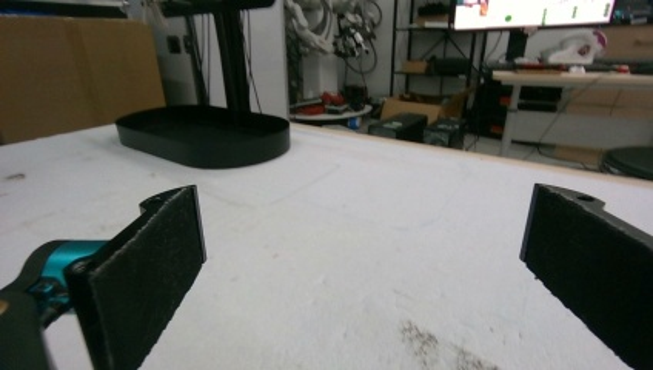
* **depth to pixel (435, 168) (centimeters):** 37.0
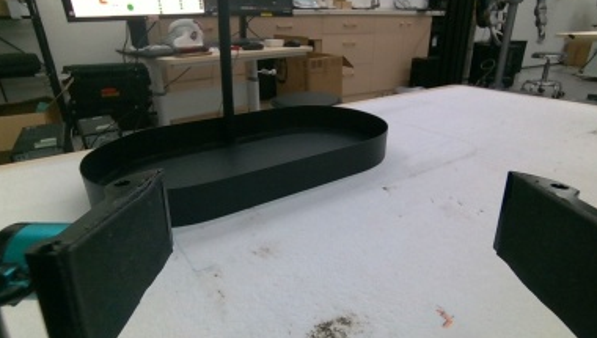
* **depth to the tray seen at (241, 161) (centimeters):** 35.2
